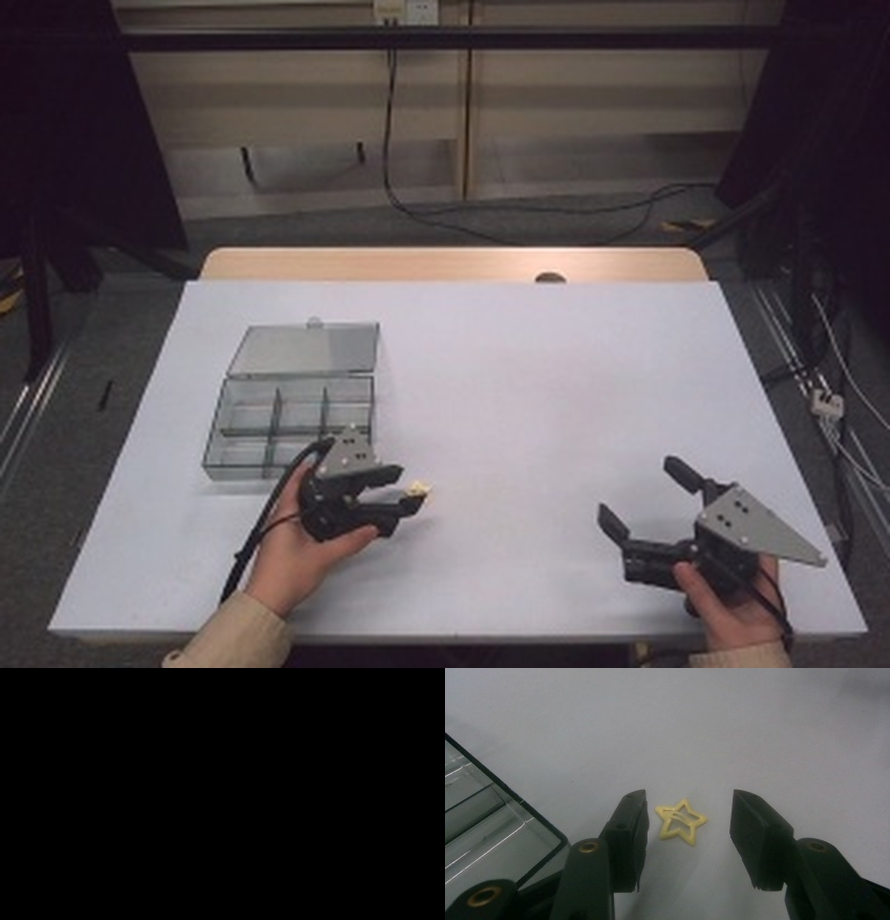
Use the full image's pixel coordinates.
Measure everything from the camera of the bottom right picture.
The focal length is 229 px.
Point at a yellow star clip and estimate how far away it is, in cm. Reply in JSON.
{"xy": [681, 820], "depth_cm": 13.6}
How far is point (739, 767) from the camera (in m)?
0.167
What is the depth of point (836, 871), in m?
0.057
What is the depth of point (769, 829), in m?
0.070
